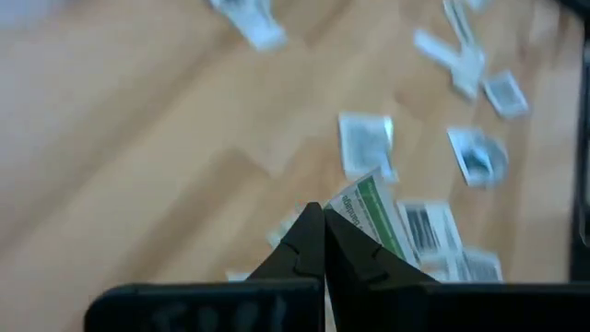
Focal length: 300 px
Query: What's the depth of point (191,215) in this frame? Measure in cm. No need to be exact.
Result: 19 cm
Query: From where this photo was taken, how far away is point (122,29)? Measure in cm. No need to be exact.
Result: 22 cm
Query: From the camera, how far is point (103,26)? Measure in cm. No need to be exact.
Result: 22 cm
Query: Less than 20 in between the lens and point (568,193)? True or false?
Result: true
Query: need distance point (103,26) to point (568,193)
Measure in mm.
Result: 466 mm
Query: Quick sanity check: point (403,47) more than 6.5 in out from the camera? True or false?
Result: true
